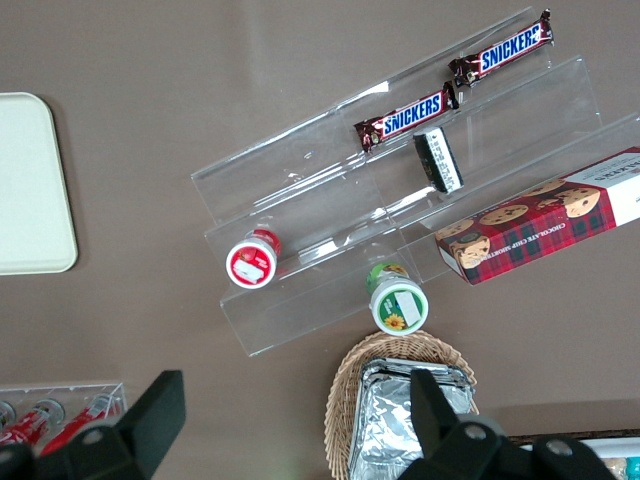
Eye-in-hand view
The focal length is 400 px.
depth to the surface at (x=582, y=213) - 35.7 cm
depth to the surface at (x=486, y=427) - 10.2 cm
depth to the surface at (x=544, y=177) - 55.9 cm
